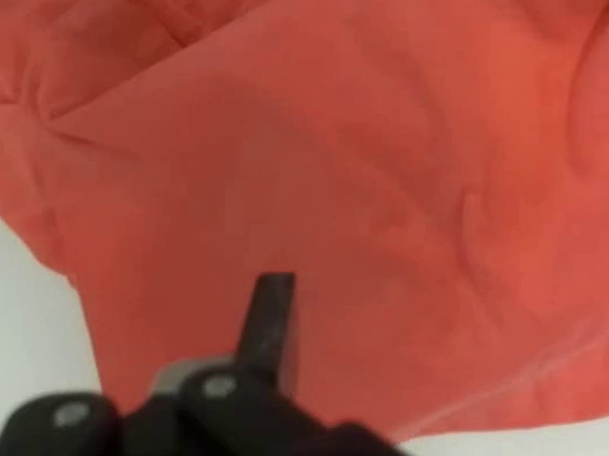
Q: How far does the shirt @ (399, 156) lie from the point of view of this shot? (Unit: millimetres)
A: 319 millimetres
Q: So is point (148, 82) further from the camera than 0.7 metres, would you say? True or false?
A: false
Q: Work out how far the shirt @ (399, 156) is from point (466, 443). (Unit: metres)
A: 0.148 metres
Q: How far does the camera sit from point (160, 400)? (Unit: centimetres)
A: 12.3 centimetres
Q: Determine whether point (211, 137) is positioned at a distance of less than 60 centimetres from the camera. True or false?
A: true
